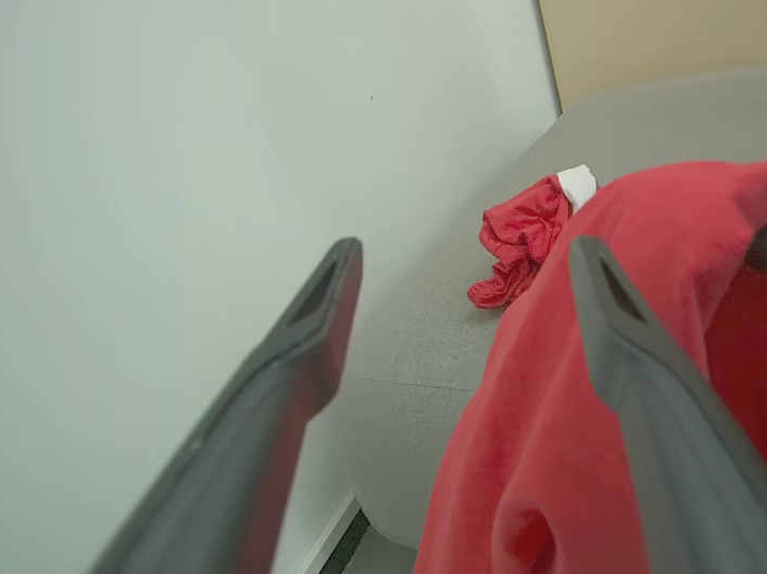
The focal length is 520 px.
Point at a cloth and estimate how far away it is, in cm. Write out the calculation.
Position in the image: (523, 223)
Edges: (471, 301), (560, 172)
Size in pixels = sqrt((560 - 471)^2 + (301 - 172)^2) = 157 px
Actual size ≈ 15.7 cm
Distance from the camera = focal length * actual size / size in pixels = 520 * 15.7 / 157 = 52.0 cm
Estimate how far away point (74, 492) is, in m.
0.435
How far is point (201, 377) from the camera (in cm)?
55.0
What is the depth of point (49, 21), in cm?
44.1
